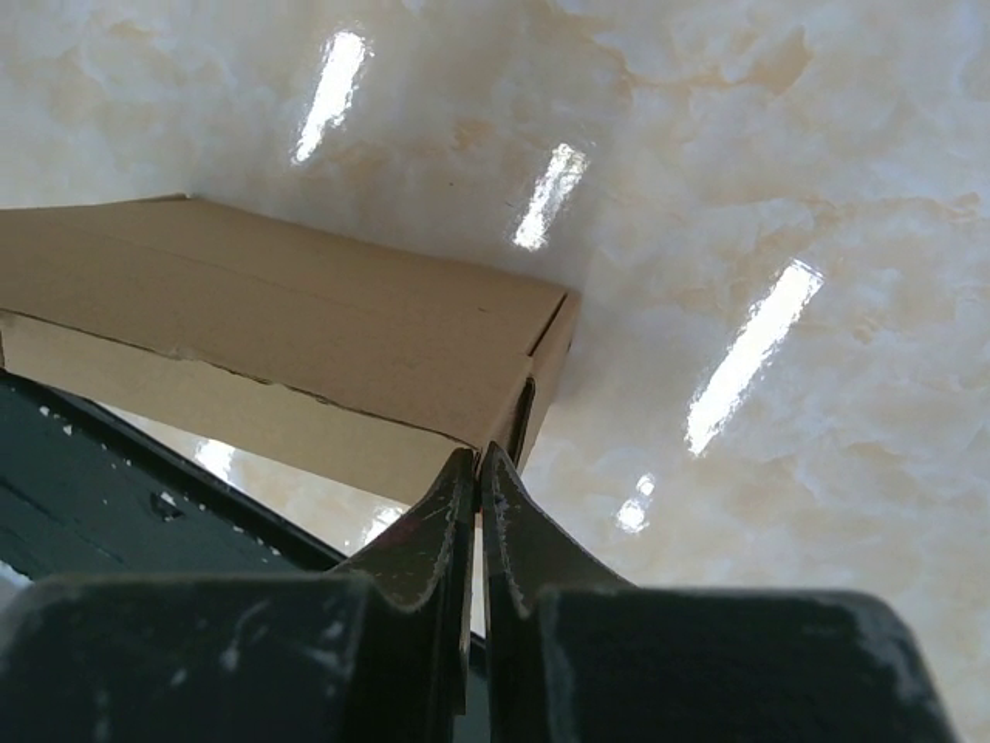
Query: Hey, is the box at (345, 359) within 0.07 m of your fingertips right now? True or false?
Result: true
